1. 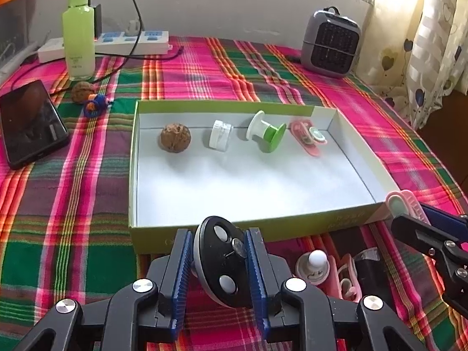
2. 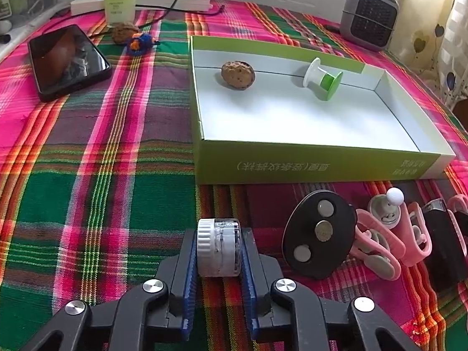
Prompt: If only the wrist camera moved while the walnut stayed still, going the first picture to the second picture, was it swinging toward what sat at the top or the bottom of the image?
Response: the bottom

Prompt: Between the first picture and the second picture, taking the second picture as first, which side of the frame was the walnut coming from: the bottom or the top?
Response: the top

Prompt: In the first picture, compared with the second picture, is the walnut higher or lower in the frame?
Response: lower

